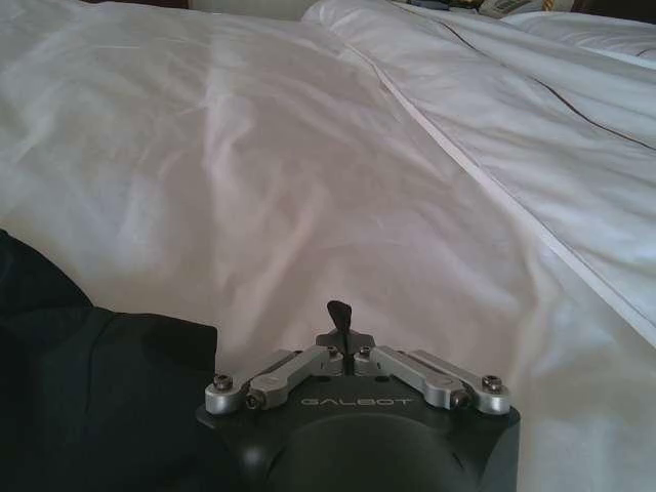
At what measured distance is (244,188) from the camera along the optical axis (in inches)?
14.89

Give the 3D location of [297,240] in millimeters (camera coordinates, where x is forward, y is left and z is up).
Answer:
(325, 21, 7)

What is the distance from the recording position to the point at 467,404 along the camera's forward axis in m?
0.121

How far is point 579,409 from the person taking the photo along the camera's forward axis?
8.66 inches

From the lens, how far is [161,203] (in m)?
0.353

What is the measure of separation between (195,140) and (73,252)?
204 millimetres

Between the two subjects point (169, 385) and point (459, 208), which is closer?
point (169, 385)

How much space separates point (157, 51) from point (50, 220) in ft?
1.708

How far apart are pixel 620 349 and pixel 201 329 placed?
0.882 feet

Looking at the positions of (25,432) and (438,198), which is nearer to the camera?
(25,432)

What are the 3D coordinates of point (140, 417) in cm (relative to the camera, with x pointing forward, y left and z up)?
(18.2, 8.3, -7.7)

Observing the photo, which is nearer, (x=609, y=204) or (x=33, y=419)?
(x=33, y=419)

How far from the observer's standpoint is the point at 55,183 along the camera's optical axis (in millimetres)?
351

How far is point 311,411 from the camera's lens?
11.9 cm

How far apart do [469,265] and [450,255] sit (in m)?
0.017

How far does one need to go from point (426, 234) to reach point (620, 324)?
15.3 centimetres

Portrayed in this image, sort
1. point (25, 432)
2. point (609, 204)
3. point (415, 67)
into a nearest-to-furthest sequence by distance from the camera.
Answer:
point (25, 432) < point (609, 204) < point (415, 67)

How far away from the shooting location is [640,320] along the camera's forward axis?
272mm

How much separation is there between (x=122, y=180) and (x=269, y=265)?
0.581 ft

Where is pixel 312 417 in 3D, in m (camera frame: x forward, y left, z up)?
(0.115, 0.003, -0.048)

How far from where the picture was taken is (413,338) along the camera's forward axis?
264 millimetres

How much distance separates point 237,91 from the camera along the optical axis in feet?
1.810

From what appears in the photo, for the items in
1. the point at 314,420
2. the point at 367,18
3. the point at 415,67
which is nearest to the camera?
the point at 314,420
